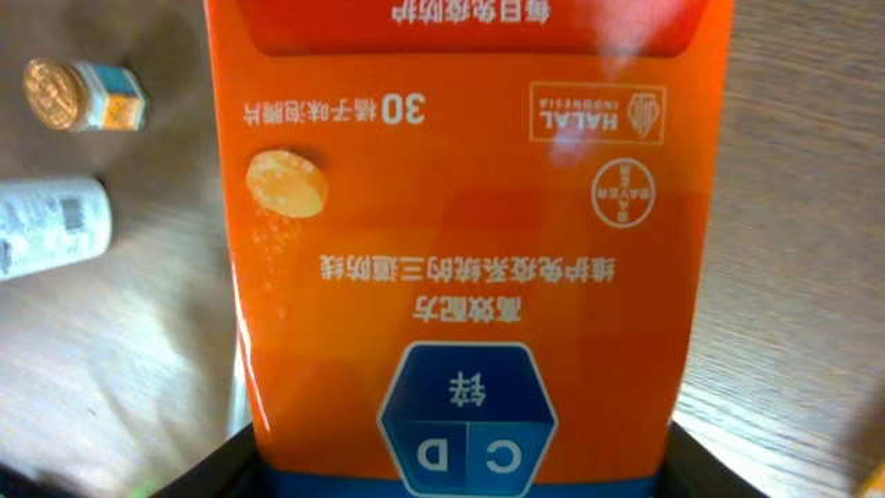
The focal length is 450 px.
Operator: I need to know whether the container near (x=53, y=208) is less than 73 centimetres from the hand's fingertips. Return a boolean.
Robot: True
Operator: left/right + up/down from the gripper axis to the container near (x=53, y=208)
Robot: Move the gripper 271 millimetres to the left and 33 millimetres down.
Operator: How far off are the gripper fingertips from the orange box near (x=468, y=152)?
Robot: The orange box near (x=468, y=152) is 61 millimetres away.
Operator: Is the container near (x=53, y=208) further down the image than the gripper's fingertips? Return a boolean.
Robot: False.
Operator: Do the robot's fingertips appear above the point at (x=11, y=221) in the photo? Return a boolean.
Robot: False.
